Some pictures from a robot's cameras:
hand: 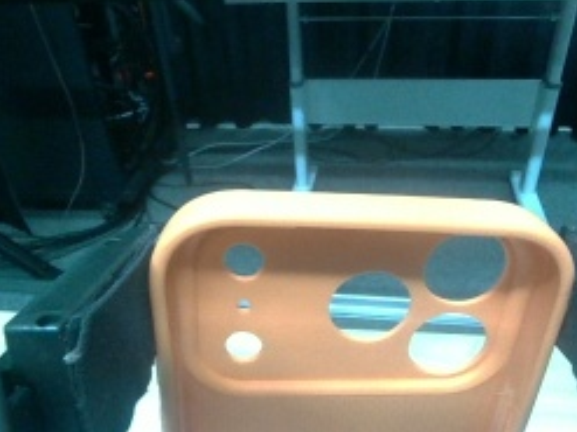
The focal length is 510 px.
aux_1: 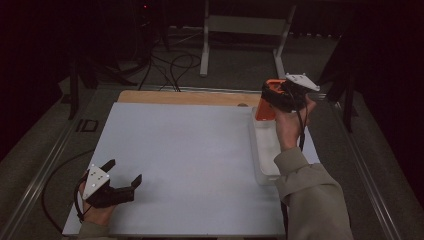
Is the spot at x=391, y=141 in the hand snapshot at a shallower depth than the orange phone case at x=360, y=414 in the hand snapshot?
no

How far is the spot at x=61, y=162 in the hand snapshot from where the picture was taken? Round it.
148 centimeters

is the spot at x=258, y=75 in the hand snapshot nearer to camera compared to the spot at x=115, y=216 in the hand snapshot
no

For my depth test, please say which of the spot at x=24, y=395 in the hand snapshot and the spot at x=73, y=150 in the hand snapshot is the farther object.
the spot at x=73, y=150 in the hand snapshot

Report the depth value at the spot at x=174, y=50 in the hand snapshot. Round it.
146 centimeters

